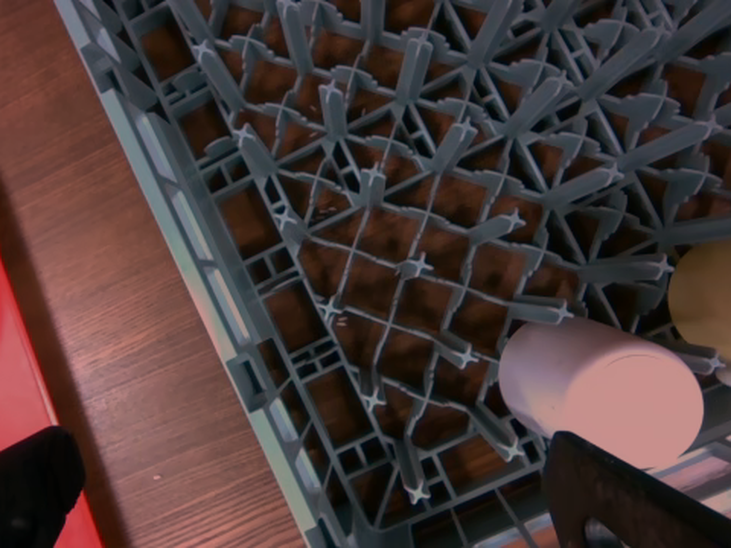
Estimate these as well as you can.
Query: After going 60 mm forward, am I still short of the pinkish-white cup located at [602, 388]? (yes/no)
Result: Yes
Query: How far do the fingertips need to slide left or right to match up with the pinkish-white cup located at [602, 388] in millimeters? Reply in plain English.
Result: For the fingers to line up with the pinkish-white cup located at [602, 388], the hand should shift 129 mm right.
